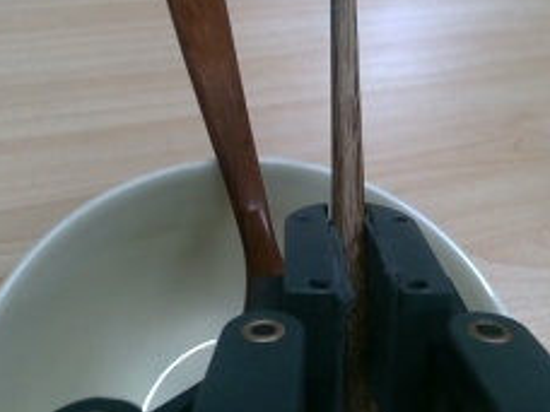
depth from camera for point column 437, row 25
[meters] 0.314
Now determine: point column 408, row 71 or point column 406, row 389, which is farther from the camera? point column 408, row 71
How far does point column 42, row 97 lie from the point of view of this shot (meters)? 0.239
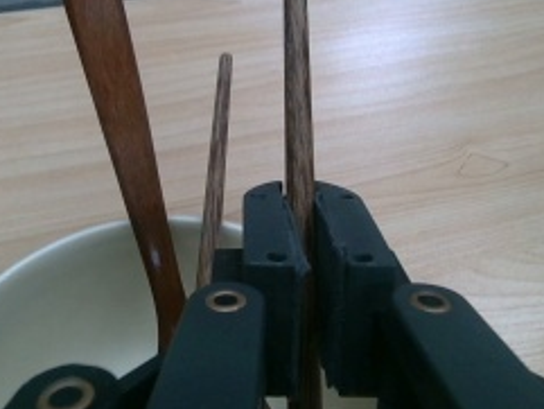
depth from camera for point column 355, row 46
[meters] 0.315
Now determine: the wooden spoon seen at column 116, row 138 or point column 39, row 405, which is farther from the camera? wooden spoon seen at column 116, row 138
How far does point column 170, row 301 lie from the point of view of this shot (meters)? 0.125
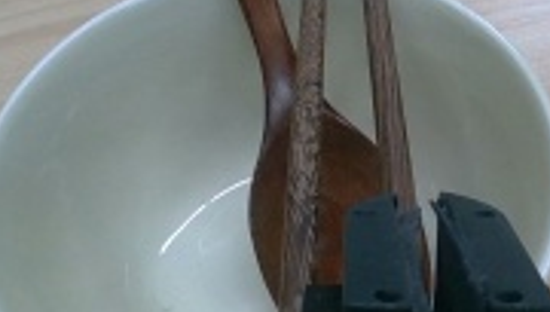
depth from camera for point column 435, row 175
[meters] 0.177
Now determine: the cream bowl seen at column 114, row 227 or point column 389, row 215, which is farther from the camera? cream bowl seen at column 114, row 227
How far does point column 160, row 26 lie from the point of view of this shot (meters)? 0.174
